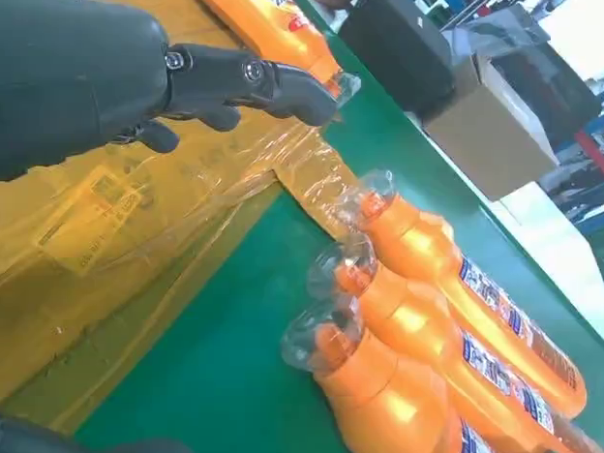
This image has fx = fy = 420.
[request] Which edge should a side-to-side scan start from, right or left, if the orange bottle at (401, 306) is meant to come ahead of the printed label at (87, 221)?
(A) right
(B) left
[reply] (A)
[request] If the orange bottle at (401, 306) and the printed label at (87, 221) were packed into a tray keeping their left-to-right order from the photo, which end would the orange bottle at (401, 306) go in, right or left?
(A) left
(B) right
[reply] (B)
